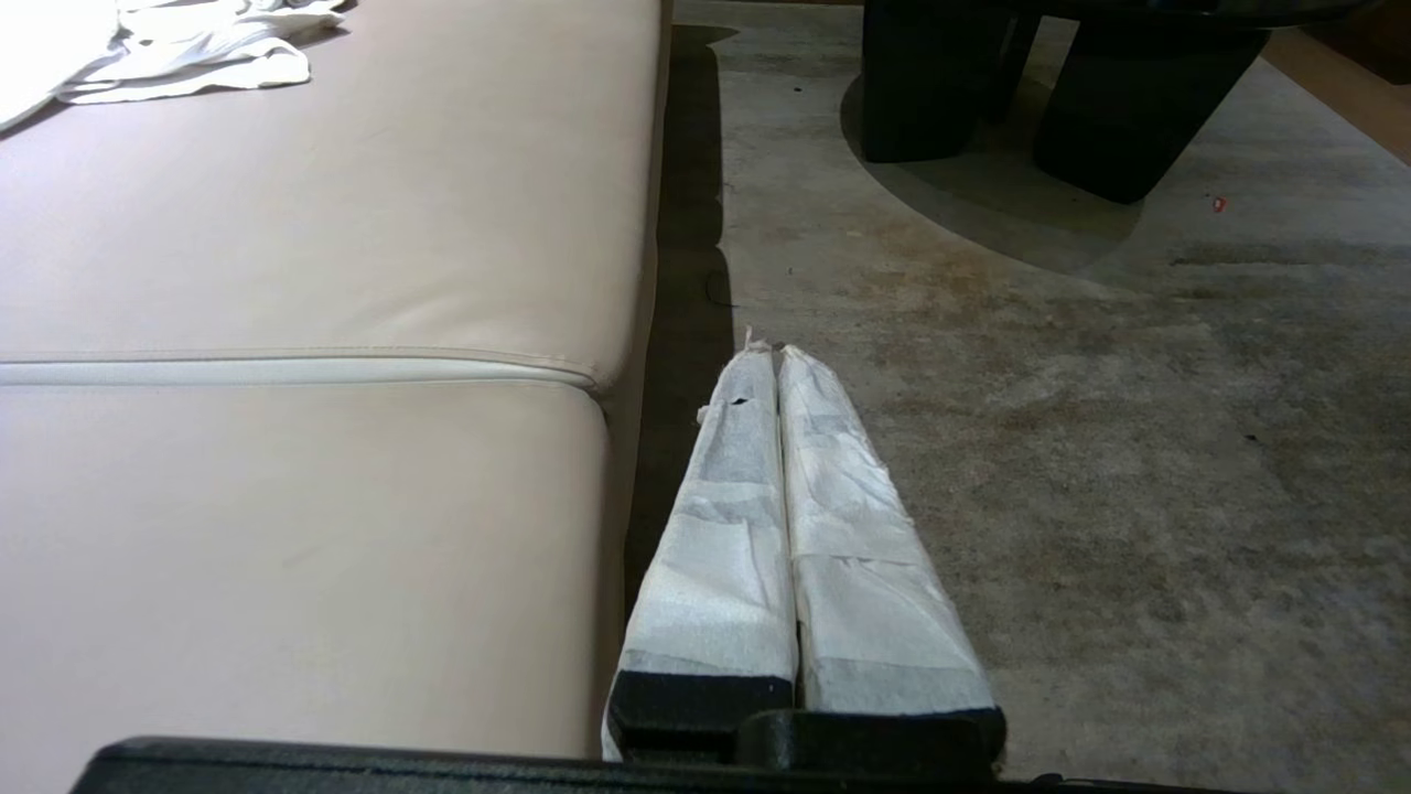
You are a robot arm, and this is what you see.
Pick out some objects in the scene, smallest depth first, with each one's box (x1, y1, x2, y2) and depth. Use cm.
1. beige leather sofa: [0, 0, 669, 794], 39.5 cm
2. gray rug: [629, 0, 1411, 792], 95.0 cm
3. black round table: [862, 0, 1369, 203], 122.9 cm

